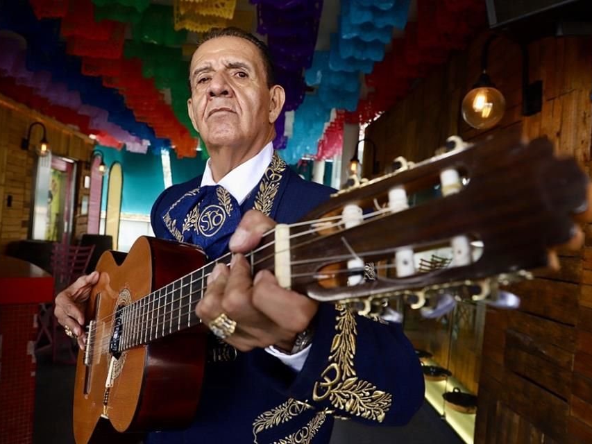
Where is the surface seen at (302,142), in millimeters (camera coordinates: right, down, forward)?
(132, -1543, 8483)

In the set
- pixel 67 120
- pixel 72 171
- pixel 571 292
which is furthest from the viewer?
pixel 72 171

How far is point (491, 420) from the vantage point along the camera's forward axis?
3159 mm

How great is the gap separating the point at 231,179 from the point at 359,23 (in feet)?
8.12

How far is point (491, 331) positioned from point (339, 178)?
6333 millimetres

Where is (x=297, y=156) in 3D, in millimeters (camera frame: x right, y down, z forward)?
(29, -1505, 10020)

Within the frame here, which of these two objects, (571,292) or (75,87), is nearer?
(571,292)

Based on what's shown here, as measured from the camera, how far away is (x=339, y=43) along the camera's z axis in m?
3.98

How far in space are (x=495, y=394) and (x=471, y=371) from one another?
849 mm

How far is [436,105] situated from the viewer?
458cm

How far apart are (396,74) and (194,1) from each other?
96.7 inches

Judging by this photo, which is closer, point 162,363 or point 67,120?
point 162,363

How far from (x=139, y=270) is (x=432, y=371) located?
13.0ft

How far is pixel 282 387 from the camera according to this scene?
2.73ft

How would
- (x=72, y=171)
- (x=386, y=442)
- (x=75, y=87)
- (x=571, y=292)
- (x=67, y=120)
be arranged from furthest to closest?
(x=72, y=171) > (x=67, y=120) > (x=75, y=87) > (x=386, y=442) > (x=571, y=292)

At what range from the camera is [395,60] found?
470cm

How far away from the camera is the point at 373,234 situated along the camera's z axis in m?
0.60

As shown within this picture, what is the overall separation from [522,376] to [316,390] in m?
2.54

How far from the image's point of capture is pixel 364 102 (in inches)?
254

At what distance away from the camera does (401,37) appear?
465cm

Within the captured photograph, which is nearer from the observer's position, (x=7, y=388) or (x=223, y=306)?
(x=223, y=306)

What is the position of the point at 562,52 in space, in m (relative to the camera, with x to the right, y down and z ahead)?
(1.55, -0.98, 2.57)

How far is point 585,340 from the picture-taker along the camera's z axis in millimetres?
2256
